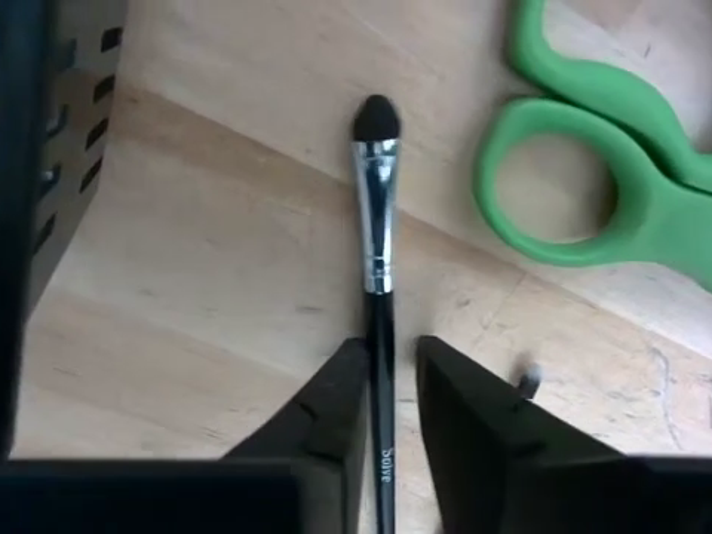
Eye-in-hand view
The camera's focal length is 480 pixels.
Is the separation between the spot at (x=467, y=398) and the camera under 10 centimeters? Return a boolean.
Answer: true
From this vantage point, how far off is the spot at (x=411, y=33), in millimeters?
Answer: 78 millimeters
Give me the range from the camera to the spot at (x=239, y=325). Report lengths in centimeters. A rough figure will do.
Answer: 10 centimeters
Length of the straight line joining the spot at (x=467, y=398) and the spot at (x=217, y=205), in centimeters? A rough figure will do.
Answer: 6 centimeters
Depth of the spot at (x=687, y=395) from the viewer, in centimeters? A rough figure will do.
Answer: 12 centimeters
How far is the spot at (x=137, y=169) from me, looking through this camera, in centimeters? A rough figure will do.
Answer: 9 centimeters
